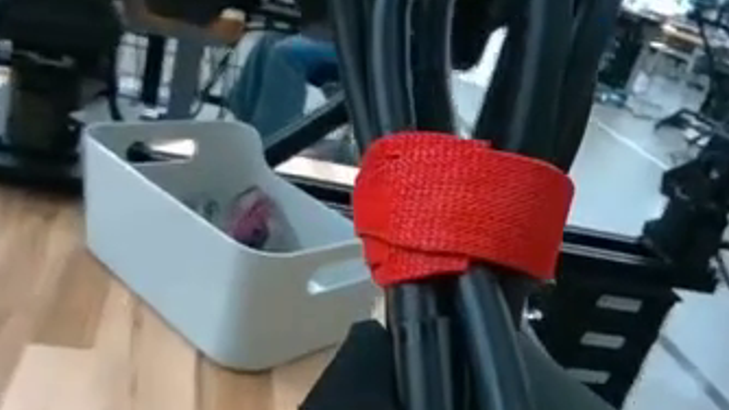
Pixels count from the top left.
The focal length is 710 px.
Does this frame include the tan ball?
No

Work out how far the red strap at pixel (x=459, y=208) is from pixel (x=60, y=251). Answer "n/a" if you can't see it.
46.1 cm

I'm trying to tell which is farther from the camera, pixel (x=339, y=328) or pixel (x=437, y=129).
Pixel (x=339, y=328)

